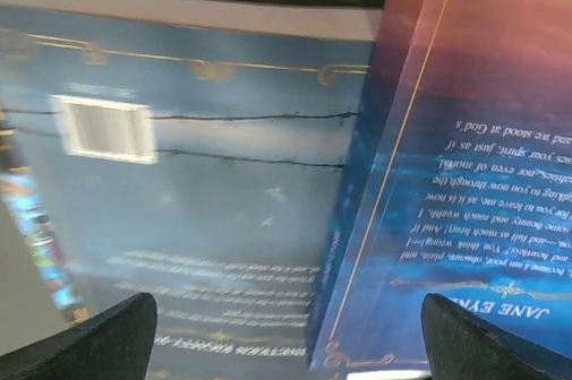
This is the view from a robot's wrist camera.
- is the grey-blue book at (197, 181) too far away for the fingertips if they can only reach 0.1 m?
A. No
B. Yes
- A.
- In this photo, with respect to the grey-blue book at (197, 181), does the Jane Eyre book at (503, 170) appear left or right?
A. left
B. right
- B.
